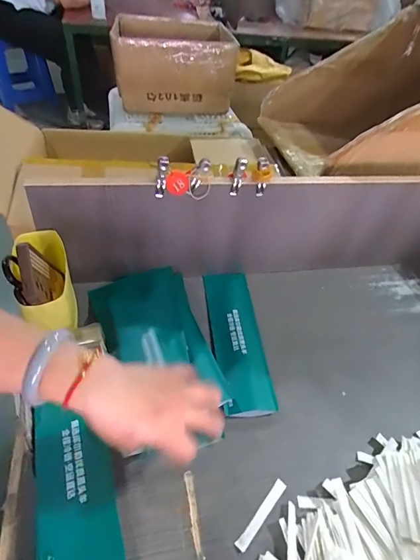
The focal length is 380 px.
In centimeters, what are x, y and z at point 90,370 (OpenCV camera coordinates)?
(-9.9, 7.5, 31.4)

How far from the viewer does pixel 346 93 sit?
0.939 m

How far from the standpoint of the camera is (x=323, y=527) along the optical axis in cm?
43.1

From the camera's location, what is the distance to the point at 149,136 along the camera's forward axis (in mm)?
945

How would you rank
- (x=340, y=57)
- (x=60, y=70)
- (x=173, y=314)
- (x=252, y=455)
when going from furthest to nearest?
(x=60, y=70) > (x=340, y=57) > (x=173, y=314) > (x=252, y=455)

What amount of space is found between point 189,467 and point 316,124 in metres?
0.882

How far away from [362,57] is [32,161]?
77.4cm

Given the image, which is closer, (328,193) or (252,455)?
(252,455)

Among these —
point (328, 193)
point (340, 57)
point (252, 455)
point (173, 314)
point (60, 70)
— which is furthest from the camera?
point (60, 70)

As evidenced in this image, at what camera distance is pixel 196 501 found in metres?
0.452

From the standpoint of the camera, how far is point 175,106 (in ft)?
3.726

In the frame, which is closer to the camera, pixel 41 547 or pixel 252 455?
pixel 41 547

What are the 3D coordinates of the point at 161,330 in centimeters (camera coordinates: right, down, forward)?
(-6.9, 7.2, 53.6)

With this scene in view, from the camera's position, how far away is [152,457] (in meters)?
0.473

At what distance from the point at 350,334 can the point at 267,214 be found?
25.2 cm

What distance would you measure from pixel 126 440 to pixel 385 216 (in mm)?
585

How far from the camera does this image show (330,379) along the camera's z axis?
0.585 meters

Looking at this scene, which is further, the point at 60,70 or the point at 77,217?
the point at 60,70

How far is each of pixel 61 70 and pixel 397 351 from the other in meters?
2.444

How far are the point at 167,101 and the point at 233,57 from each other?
21.9cm

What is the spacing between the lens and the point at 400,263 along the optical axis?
793mm

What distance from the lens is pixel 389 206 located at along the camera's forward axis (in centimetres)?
66.9

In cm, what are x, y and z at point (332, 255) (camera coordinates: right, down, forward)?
(23.7, -4.7, 73.1)
